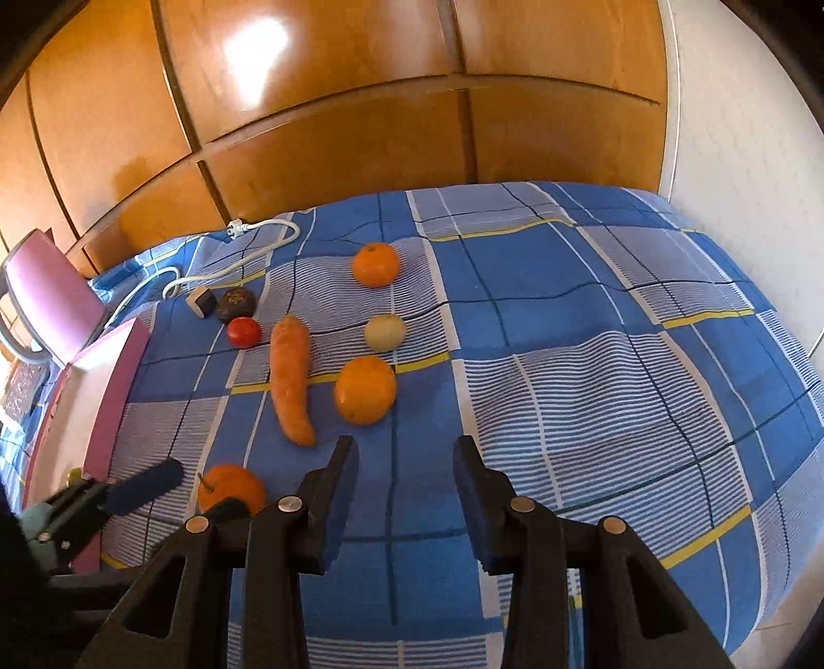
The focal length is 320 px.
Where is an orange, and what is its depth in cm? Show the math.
Position in the image: (364, 386)
Edge pixels: (365, 356), (365, 425)
Span in pixels = 425 - 356 = 69 px
Physical span: about 3.8 cm
Distance = focal length * physical span / span in pixels = 320 * 3.8 / 69 = 17.6 cm
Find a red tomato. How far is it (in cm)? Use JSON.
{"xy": [244, 333], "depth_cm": 23.5}
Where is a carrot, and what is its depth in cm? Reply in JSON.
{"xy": [290, 335], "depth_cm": 20.6}
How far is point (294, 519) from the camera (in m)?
0.070
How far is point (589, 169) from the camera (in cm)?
38.3
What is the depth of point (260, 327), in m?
0.244
